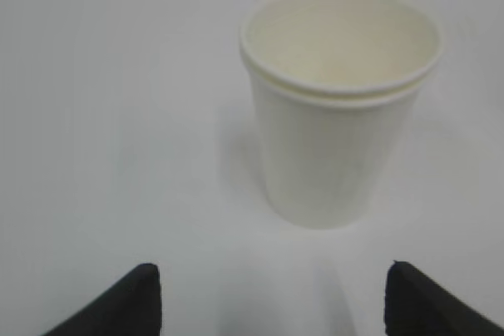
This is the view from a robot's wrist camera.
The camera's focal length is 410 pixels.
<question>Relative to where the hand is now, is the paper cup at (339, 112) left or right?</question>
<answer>right</answer>
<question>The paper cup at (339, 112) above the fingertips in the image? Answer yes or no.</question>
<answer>Yes.</answer>
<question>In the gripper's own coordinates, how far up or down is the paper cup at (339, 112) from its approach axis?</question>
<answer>Up by 1.9 in.</answer>
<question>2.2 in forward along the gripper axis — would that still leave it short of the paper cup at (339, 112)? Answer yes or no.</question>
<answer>No.</answer>
